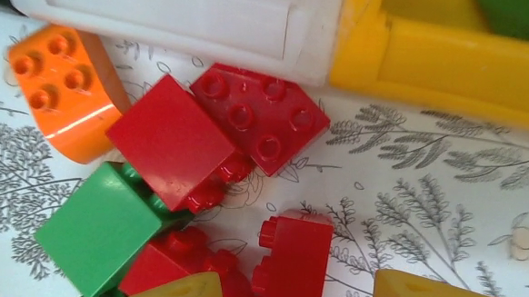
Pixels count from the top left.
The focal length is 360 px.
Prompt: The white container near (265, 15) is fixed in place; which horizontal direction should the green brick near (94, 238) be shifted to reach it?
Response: Right

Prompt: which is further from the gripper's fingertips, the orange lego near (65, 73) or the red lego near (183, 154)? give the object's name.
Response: The orange lego

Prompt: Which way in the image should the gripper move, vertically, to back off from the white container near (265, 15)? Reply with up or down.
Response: Down

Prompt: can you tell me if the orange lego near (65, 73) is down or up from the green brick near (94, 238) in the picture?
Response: Up

